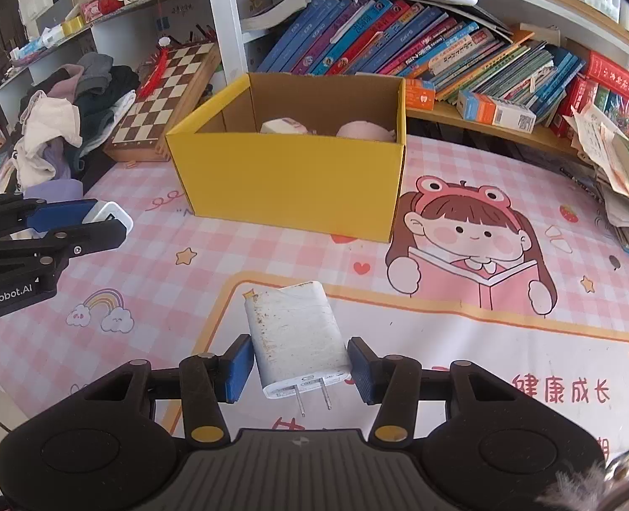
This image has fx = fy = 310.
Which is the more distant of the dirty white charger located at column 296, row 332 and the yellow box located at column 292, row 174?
the yellow box

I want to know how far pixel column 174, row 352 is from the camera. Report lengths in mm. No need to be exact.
around 252 mm

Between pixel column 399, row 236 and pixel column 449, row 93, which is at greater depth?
pixel column 449, row 93

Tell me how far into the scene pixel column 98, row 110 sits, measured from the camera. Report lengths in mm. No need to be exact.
around 463 mm

